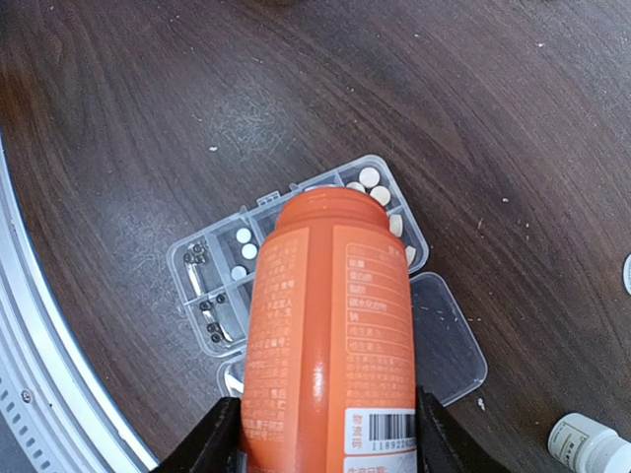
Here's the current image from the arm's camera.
depth of pixel (x=217, y=203)
19 cm

In three-dimensional space, how far apart are pixel (x=171, y=424) and pixel (x=151, y=374)?
3 cm

How do pixel (x=99, y=339) and pixel (x=253, y=392) compare, which is closer to the camera?
pixel (x=253, y=392)

Say whether pixel (x=568, y=126) is located less than 10 cm from the camera that shot this.
no

I'm wondering how far pixel (x=407, y=62) is from pixel (x=217, y=203).
15 cm

Taking depth into account, what's the distance between pixel (x=99, y=339) and pixel (x=253, y=392)?
16 cm

